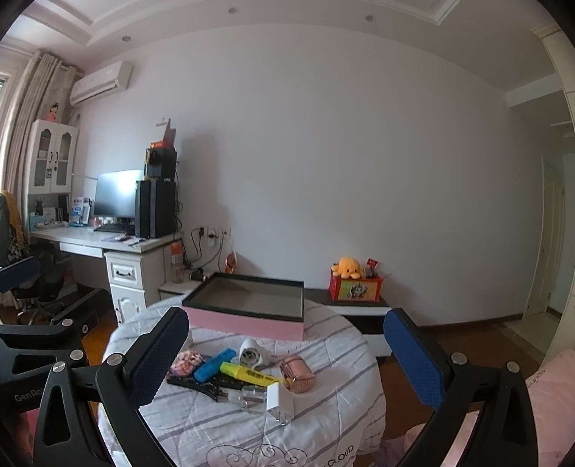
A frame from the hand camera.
> What is the depth value of the white plug adapter at (251, 352)? (in cm)
36.8
> Which of the two, the rose-gold case at (298, 369) or pixel (390, 369), is further from the camera?
pixel (390, 369)
> Find the real distance, not the image one, between the orange plush at (348, 267) and pixel (386, 200). (in cm)
57.5
> Which has more distance from the camera: the orange plush at (348, 267) or the blue marker at (213, 364)?
orange plush
> Is the yellow highlighter at (251, 374) nearer the camera than the white charger at (279, 403) is? Yes or no?
No.
> Which is farther out, pixel (279, 384) or the striped cloth at (327, 431)?
pixel (279, 384)
